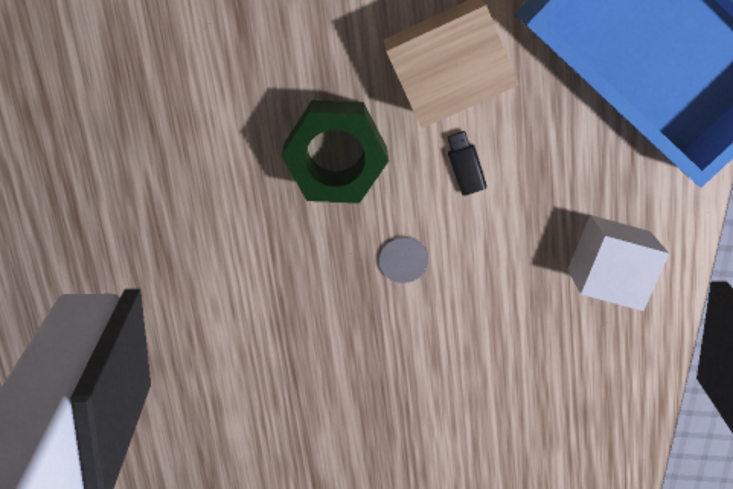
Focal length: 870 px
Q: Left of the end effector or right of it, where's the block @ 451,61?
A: right
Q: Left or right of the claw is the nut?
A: left
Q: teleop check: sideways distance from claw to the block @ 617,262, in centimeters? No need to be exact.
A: right by 10
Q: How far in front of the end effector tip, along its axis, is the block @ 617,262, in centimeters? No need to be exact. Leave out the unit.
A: 23
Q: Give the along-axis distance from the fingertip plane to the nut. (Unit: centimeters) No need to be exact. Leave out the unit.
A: 24
